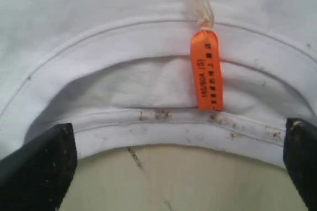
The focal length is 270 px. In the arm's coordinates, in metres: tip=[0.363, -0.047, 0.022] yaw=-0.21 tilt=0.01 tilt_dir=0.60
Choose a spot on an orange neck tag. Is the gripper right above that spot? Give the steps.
Orange neck tag: pixel (206, 70)
Where the gripper would land: (178, 104)
Gap right in the image ≈ 0.014 m
Gap up in the image ≈ 0.024 m
Image right, in the arm's axes = (cos(yaw), sin(yaw)) = (cos(-0.21), sin(-0.21)) = (0.978, -0.208)
Image up, in the arm's axes = (-sin(yaw), cos(yaw)) = (0.208, 0.978)
Move = gap right × image right + gap up × image up = 0.014 × (0.978, -0.208) + 0.024 × (0.208, 0.978) = (0.019, 0.021) m
New position = tip + move = (0.363, -0.047) + (0.019, 0.021) = (0.382, -0.026) m
Length of the move = √(0.019² + 0.021²) = 0.028 m
Lined up (within 0.02 m)? 0.028 ≥ 0.02, so no
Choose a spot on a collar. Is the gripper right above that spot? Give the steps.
Collar: pixel (166, 119)
Where the gripper would land: (178, 104)
Gap right in the image ≈ -0.007 m
Gap up in the image ≈ -0.011 m
Image right, in the arm's axes = (cos(yaw), sin(yaw)) = (cos(-0.21), sin(-0.21)) = (0.978, -0.208)
Image up, in the arm's axes = (-sin(yaw), cos(yaw)) = (0.208, 0.978)
Move = gap right × image right + gap up × image up = -0.007 × (0.978, -0.208) + (-0.011) × (0.208, 0.978) = (-0.009, -0.009) m
New position = tip + move = (0.363, -0.047) + (-0.009, -0.009) = (0.354, -0.056) m
Length of the move = √((-0.009)² + (-0.009)²) = 0.013 m
Lined up (within 0.02 m)? 0.013 < 0.02, so yes
